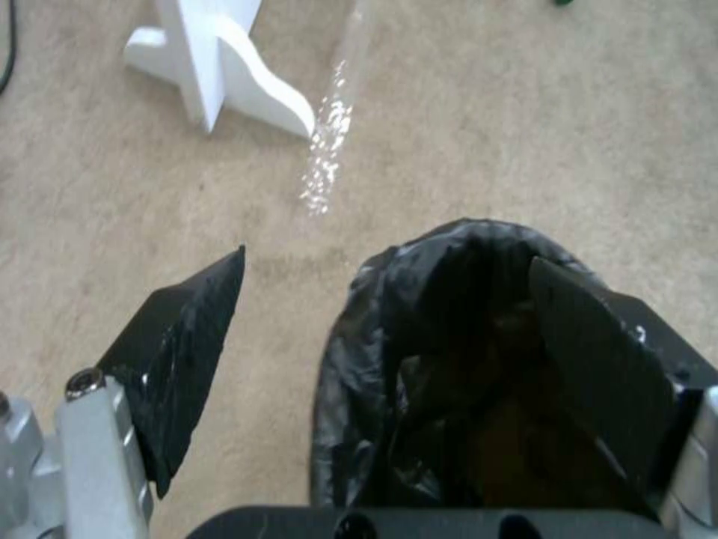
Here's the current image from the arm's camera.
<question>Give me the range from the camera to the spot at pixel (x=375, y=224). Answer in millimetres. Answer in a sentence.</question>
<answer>In camera coordinates, the spot at pixel (x=375, y=224) has a depth of 561 mm.</answer>
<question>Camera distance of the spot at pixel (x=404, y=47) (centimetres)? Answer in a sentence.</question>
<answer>The distance from the camera to the spot at pixel (x=404, y=47) is 67.0 cm.</answer>
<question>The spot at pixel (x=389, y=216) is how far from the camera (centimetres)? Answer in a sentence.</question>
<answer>The camera sees the spot at pixel (x=389, y=216) at a depth of 56.9 cm.</answer>
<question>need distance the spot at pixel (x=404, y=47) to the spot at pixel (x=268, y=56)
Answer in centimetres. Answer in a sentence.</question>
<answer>The vector from the spot at pixel (x=404, y=47) to the spot at pixel (x=268, y=56) has a length of 24.8 cm.</answer>
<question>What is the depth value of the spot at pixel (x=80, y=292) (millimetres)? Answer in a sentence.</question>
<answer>The z-distance from the camera to the spot at pixel (x=80, y=292) is 463 mm.</answer>
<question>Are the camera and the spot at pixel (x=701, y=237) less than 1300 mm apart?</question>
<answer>Yes</answer>
